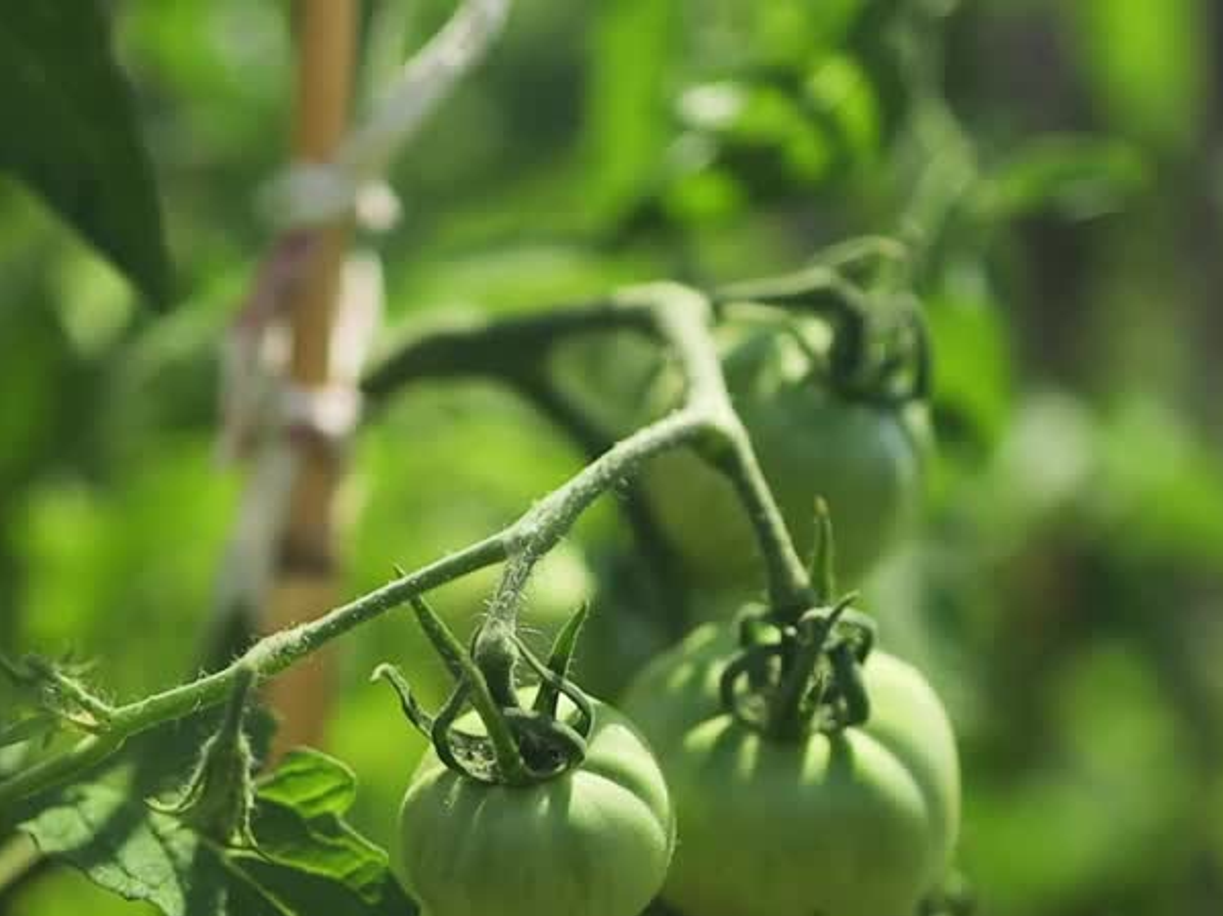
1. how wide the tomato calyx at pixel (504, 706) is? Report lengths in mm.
33 mm.
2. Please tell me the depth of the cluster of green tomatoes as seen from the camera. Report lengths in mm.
583 mm.
